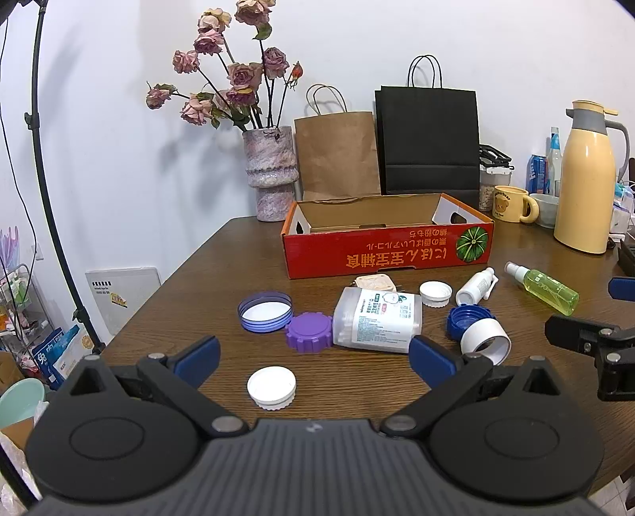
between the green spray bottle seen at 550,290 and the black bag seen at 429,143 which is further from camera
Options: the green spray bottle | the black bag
the black bag
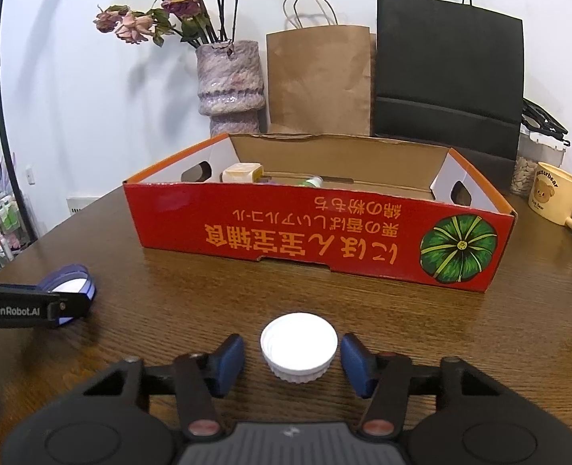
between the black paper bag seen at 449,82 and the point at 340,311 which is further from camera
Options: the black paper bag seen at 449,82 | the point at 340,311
the black paper bag seen at 449,82
